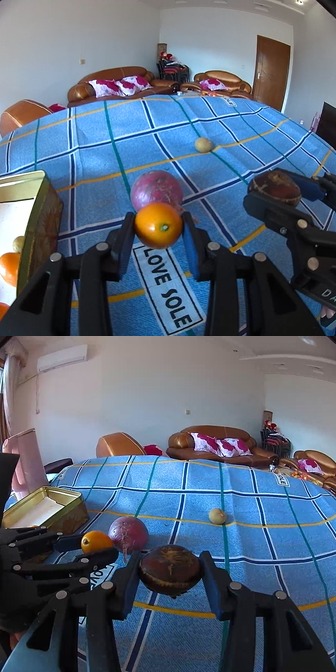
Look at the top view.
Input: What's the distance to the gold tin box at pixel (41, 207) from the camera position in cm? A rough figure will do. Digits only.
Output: 11
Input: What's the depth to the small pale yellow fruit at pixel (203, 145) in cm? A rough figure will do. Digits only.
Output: 26
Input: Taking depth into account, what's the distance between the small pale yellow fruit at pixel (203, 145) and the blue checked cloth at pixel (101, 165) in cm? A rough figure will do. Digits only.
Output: 17
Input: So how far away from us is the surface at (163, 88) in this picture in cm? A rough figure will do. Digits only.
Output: 281
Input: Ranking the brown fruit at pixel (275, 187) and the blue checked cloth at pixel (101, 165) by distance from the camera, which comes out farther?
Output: blue checked cloth
